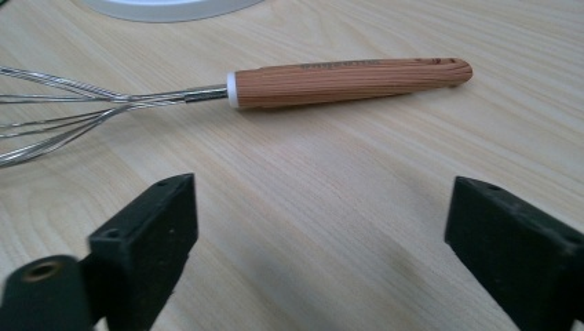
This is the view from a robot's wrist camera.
1. Does the spot at pixel (22, 177) sit beyond the 4 in mark from the camera? (yes/no)
Yes.
2. Need the camera-distance difference: the spot at pixel (332, 213) minus the spot at pixel (168, 240). (in inches) Digits only.
2.1
3. the depth at the spot at pixel (373, 316), in inches? Digits only.
4.2
4. what is distance of the spot at pixel (163, 218) to the camera
(in inches) Digits only.
2.8
